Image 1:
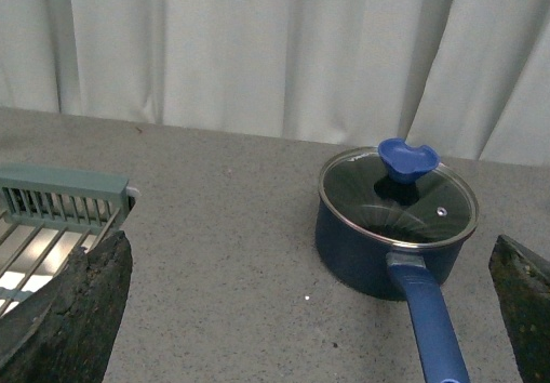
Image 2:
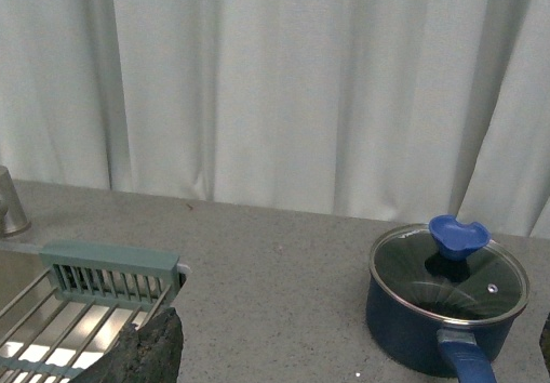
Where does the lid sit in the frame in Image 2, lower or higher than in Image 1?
lower

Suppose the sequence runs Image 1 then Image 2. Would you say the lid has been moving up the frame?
no

